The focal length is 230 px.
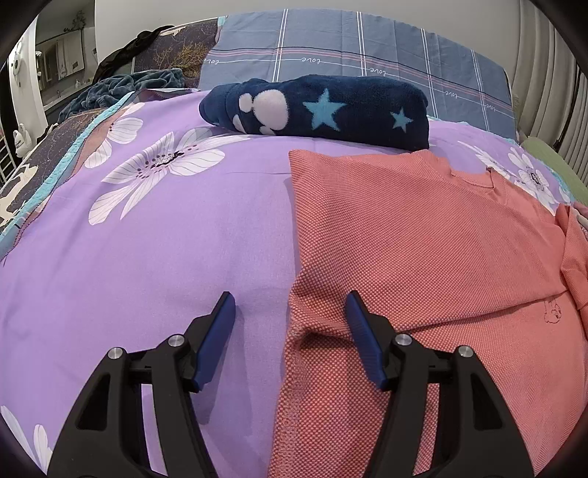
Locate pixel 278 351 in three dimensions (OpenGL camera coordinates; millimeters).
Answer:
(-7, -55, -101)

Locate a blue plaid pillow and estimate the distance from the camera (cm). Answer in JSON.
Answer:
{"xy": [368, 55], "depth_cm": 60.9}

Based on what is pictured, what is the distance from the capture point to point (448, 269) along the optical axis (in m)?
0.12

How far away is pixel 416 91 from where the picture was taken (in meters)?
0.20

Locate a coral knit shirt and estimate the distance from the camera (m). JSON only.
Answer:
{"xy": [423, 250], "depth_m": 0.132}

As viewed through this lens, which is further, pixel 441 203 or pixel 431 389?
pixel 441 203

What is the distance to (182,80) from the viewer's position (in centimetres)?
67.8

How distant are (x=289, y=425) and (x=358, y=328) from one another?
5.4 centimetres

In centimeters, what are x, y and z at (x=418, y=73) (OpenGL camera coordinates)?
(51.2, 67.0, -62.3)

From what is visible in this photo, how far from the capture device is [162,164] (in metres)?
0.27

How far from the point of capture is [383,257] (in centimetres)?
12.9

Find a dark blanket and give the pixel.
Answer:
(121, 88)

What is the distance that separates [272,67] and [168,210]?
2.352 ft

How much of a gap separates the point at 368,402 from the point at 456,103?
1085 millimetres

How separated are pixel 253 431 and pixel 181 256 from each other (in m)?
0.12

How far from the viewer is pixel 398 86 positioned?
0.660ft

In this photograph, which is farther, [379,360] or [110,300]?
[110,300]

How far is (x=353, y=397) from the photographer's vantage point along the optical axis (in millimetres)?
80

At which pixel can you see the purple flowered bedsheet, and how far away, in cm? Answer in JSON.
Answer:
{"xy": [165, 257], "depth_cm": 13.9}

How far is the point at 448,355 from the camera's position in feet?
0.22

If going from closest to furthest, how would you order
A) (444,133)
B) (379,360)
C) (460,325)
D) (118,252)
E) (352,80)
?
(379,360)
(460,325)
(118,252)
(352,80)
(444,133)
